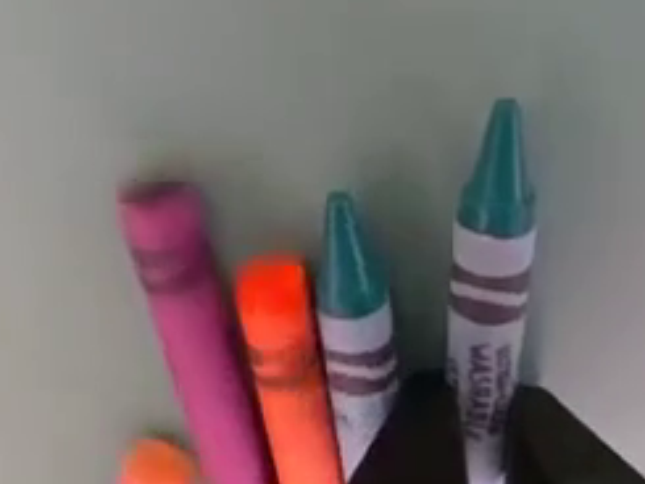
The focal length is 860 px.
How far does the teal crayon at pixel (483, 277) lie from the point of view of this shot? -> 0.087 m
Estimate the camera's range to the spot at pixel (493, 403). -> 0.094 m
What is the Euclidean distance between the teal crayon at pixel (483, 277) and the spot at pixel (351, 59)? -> 0.026 m
